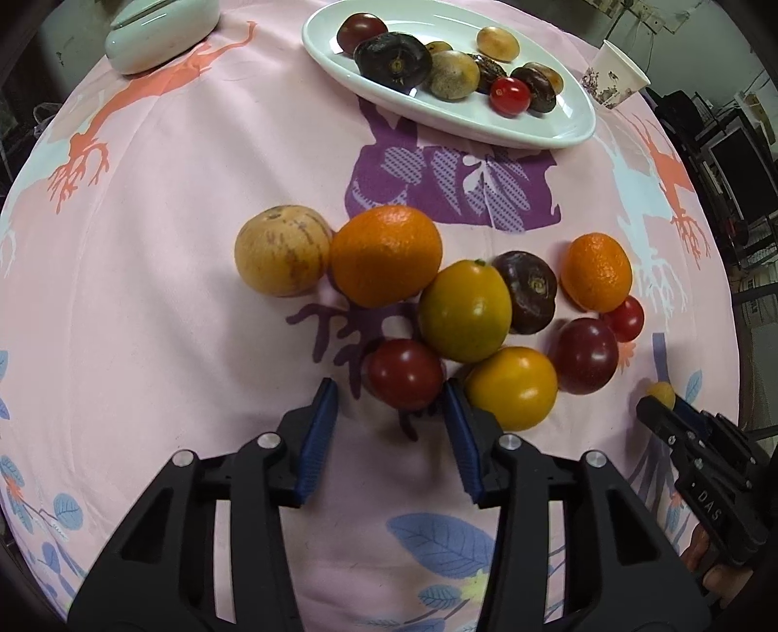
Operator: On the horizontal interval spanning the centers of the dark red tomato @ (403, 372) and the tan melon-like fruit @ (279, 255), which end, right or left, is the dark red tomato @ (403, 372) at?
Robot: Right
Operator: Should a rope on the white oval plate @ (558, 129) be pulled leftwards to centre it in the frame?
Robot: Yes
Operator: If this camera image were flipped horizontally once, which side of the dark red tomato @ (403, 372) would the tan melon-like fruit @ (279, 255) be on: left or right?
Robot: Right
